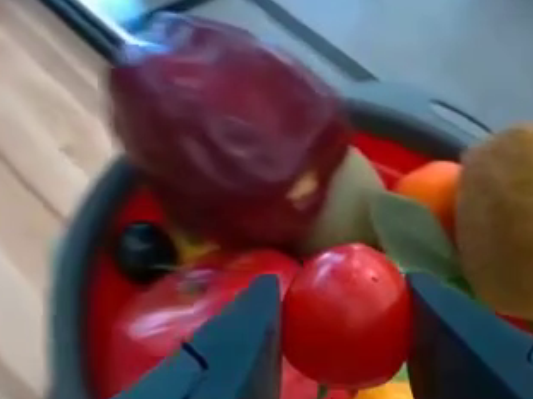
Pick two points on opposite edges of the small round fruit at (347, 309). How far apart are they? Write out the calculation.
Physical span: about 2.4 cm
Edge pixels: (347, 245), (347, 387)
Span in pixels = 387 - 245 = 142 px
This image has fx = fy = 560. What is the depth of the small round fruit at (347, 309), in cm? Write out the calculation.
Distance = focal length * physical span / span in pixels = 560 * 2.4 / 142 = 9.5 cm
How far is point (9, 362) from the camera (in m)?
0.369
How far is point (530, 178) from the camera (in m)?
0.188
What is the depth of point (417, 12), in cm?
216.2
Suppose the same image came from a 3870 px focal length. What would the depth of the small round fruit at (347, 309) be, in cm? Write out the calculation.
Distance = focal length * physical span / span in pixels = 3870 * 2.4 / 142 = 65.4 cm
